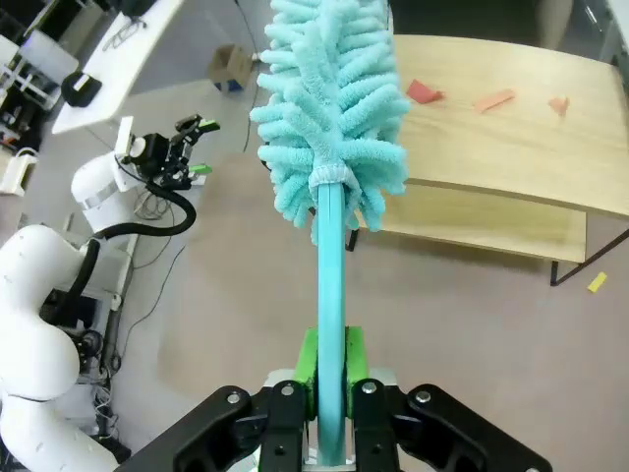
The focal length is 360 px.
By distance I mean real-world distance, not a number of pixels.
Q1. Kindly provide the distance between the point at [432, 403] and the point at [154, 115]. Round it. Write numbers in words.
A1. Two hundred eighty-five centimetres

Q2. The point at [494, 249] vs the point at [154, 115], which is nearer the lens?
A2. The point at [494, 249]

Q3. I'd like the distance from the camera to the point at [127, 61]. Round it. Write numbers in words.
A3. One hundred twenty-six centimetres

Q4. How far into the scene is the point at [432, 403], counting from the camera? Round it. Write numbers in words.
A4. Ten centimetres

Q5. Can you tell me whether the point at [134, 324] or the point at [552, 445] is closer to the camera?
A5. The point at [552, 445]

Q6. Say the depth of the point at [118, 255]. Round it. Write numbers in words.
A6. Two hundred three centimetres

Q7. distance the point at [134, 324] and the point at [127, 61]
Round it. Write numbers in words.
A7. One hundred forty-eight centimetres

